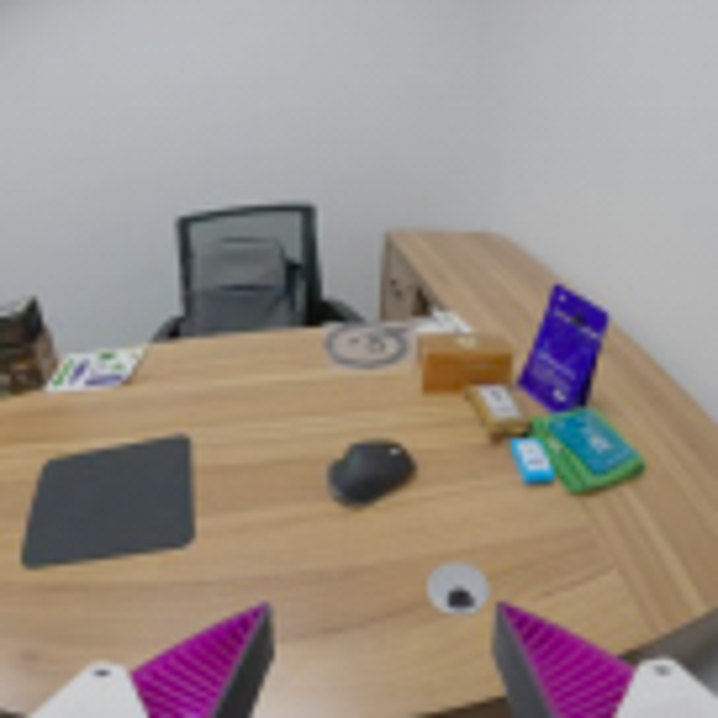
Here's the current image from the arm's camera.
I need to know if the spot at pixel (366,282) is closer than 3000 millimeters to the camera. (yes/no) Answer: Yes
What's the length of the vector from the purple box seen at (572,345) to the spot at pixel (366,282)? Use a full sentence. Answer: In the real scene, the purple box seen at (572,345) and the spot at pixel (366,282) are separated by 1465 millimeters, point to point.
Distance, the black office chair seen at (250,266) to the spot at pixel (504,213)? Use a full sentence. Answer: The Euclidean distance from the black office chair seen at (250,266) to the spot at pixel (504,213) measures 1037 millimeters.
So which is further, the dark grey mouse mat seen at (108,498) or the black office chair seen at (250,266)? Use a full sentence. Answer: As for the dark grey mouse mat seen at (108,498) and the black office chair seen at (250,266), the farther away is the black office chair.
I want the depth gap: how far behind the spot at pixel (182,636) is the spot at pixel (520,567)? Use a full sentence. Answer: Along the optical axis, the spot at pixel (520,567) is offset behind the spot at pixel (182,636) by 85 millimeters.
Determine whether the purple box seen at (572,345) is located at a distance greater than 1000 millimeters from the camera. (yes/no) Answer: No
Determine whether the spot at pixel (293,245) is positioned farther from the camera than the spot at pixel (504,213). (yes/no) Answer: No
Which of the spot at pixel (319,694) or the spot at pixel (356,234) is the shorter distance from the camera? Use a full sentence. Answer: Between the spot at pixel (319,694) and the spot at pixel (356,234), the one closer to the camera is the spot at pixel (319,694).
